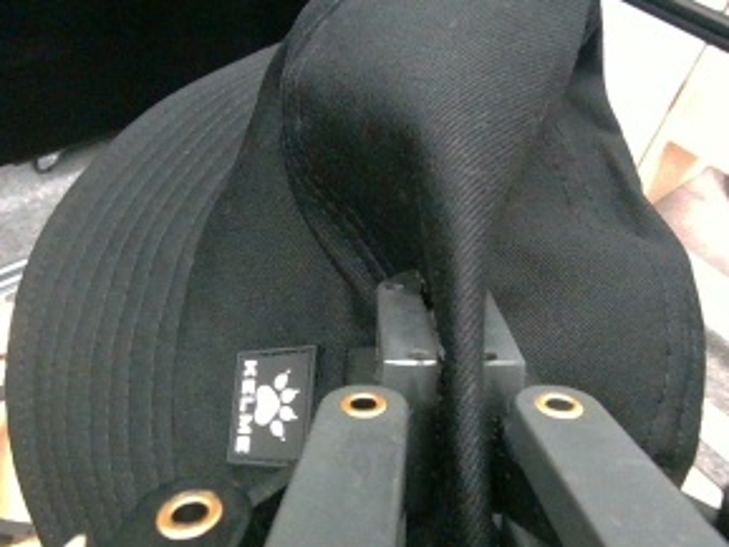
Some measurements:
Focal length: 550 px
> How far off is point 92,339 from whoever took this picture, in centimetres? Round it.
About 15 cm.
> How far does the camera sit from point 150,384, in centimetres? Round it.
About 14 cm.
> Which of point 379,81 and point 240,39 is the camera farther from?
Point 240,39.
> How far away does point 87,477 sit from the point where this was shot, in centimetres? Round it.
About 13 cm.
